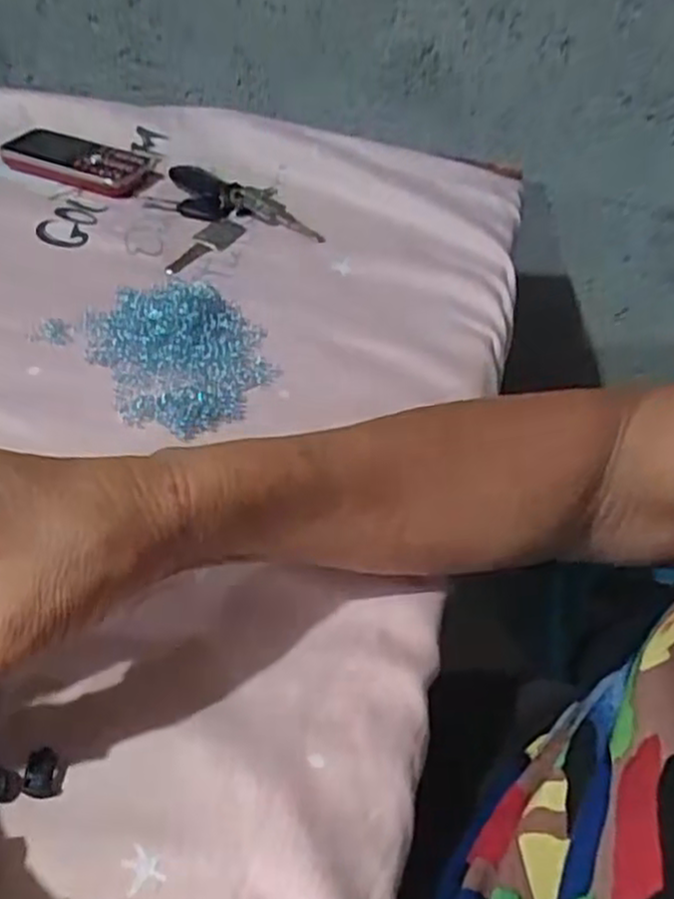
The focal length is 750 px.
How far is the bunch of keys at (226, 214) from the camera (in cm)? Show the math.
Endpoints: (166, 272), (325, 238)
Physical span ≈ 12.1 cm
Span in pixels = √((325 - 166)² + (272 - 238)²) = 163 px
Distance from the camera = focal length · physical span / span in pixels = 750 · 12.1 / 163 = 55.7 cm
